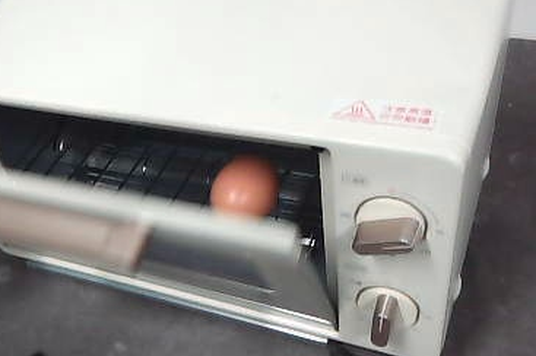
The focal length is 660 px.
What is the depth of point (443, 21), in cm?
38.3
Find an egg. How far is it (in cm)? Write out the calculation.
Position in the image: (244, 181)
Edge pixels: (213, 181), (277, 190)
Span in pixels = sqrt((277 - 213)^2 + (190 - 181)^2) = 65 px
Actual span ≈ 4.5 cm
Depth = focal length * actual span / span in pixels = 660 * 4.5 / 65 = 45.7 cm
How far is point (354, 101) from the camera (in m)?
0.345
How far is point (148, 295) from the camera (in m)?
0.531
